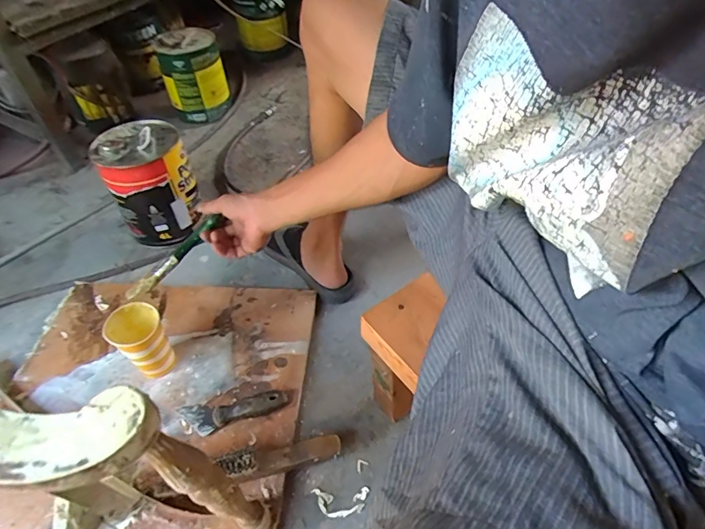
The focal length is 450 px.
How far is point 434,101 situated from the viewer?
1.116ft

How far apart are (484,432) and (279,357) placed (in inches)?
20.06

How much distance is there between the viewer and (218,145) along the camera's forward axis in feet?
4.071

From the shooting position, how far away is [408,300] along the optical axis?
55.6cm

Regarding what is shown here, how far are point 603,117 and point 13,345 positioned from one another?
97.2 centimetres

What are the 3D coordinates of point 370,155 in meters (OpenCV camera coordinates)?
(0.019, -0.114, 0.472)

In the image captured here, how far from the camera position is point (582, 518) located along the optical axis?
0.704ft

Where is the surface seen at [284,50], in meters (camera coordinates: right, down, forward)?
(-0.239, -0.747, 1.579)

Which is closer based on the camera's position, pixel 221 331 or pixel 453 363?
pixel 453 363

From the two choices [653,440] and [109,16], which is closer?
[653,440]

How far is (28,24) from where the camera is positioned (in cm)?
96.9

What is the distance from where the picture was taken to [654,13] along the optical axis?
0.515 feet

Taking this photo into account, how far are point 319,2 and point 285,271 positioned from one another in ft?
1.649

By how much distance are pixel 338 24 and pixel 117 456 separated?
509mm

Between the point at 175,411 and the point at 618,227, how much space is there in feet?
2.223

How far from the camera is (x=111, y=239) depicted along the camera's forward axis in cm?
100.4

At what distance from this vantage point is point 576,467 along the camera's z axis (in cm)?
24.0

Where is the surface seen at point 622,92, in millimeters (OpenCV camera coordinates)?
(125, -80, 210)

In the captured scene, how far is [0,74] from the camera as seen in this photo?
1151 millimetres

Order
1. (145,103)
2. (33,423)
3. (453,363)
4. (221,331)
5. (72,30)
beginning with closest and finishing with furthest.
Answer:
(33,423) → (453,363) → (221,331) → (72,30) → (145,103)

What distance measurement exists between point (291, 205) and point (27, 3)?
38.14 inches

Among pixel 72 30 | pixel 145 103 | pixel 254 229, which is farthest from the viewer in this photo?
pixel 145 103

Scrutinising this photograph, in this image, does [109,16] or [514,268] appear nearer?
[514,268]
